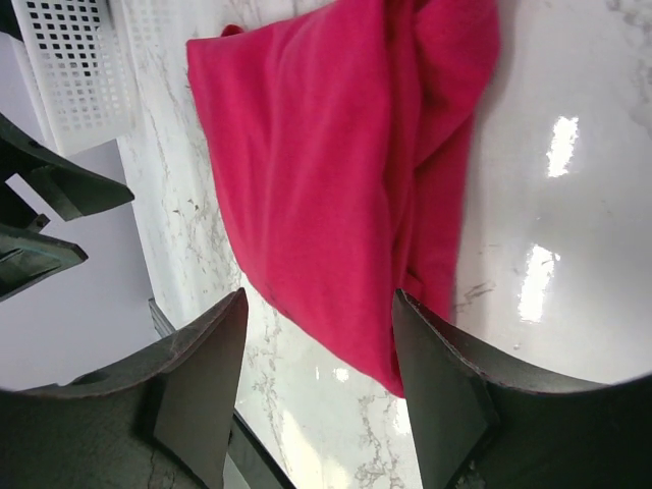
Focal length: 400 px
[INFO] pixel (535, 176)/pixel (175, 139) farther from lens: Pixel (175, 139)
[INFO] pixel (31, 93) camera range: 0.664 meters
[INFO] closer to camera (pixel (134, 15) vs pixel (507, 73)): Pixel (507, 73)
[INFO] further back: pixel (514, 232) or pixel (93, 212): Pixel (93, 212)
[INFO] Distance (pixel (31, 93), pixel (507, 73)): 0.789 meters
